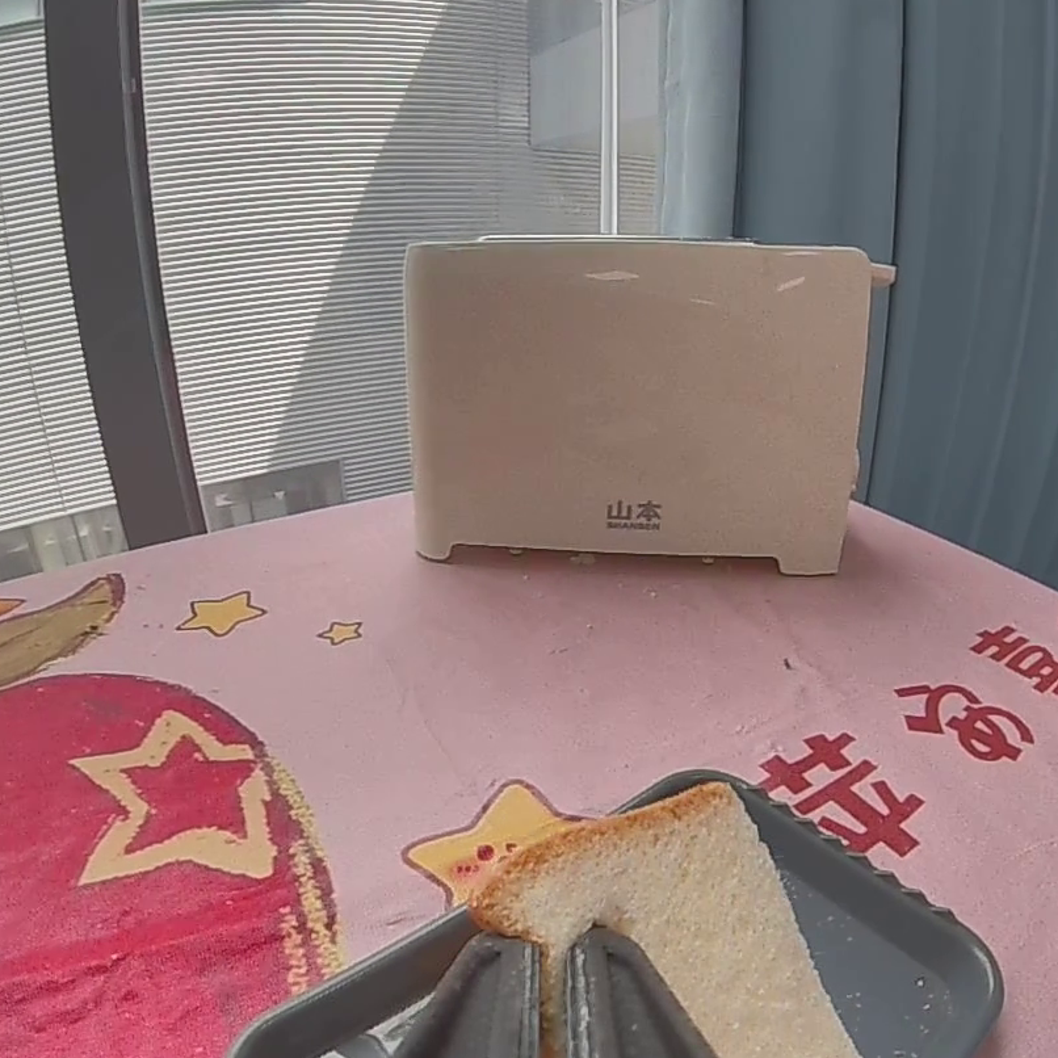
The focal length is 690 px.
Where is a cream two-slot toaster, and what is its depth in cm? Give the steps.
Position in the image: (605, 394)
Edges: (408, 393), (860, 411)
Size in the image = √((860 − 408)² + (411 − 393)²) = 452 px
True size ≈ 21.8 cm
Depth = focal length × true size ÷ size in the image = 690 × 21.8 ÷ 452 = 33.3 cm
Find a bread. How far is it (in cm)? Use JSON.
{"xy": [676, 877], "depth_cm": 8.7}
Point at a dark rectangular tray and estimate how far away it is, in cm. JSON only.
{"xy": [912, 982], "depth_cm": 14.1}
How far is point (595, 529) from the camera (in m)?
0.340
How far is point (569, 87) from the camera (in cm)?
67.9
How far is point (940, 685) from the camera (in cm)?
25.4
